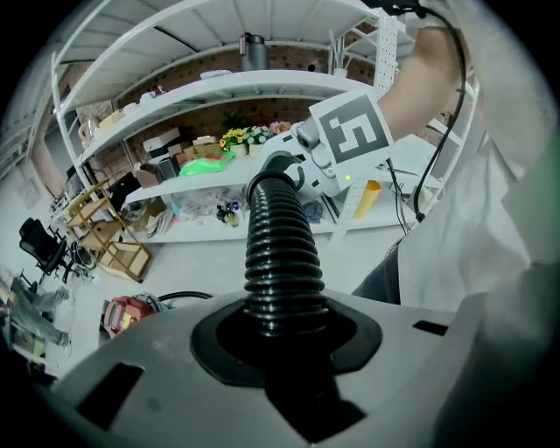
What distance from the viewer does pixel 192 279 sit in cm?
81.9

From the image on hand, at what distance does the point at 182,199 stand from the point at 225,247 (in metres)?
0.654

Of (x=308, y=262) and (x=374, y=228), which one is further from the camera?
(x=374, y=228)

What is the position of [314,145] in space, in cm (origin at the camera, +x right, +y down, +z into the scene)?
(3.5, -8.6, 13.2)

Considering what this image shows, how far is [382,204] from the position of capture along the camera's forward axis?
1.157 meters

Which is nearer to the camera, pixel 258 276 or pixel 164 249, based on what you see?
pixel 258 276

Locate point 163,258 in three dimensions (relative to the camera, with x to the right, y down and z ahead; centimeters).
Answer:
(-105.9, 31.3, 91.5)

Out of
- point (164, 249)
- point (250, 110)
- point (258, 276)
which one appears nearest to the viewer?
point (258, 276)

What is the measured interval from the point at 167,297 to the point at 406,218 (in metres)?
2.098

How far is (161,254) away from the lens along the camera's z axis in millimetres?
943

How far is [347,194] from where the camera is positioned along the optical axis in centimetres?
76.0

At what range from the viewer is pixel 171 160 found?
571 mm

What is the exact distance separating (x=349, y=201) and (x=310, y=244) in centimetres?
81.3

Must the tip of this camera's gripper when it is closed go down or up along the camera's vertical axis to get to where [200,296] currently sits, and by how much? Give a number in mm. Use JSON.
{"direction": "down", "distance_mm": 422}

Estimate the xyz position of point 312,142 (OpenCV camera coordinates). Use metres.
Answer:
(0.031, -0.085, 0.124)

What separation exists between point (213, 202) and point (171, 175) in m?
0.454

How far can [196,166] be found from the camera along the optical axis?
23.94 inches

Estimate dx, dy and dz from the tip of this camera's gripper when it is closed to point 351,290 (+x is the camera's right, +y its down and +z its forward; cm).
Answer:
(44.8, 39.4, 66.3)

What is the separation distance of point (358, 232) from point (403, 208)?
0.633 metres

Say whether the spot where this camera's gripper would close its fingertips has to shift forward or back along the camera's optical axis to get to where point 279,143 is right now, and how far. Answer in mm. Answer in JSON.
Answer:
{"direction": "forward", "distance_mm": 50}

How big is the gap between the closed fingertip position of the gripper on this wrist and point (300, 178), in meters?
0.129

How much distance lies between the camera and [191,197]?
1.128 m

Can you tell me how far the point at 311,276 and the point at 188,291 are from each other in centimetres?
100.6

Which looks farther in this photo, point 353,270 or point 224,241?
point 224,241

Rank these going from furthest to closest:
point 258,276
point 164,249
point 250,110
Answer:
point 164,249 → point 250,110 → point 258,276

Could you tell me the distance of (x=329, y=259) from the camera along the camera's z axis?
949mm

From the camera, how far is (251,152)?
77.0 cm
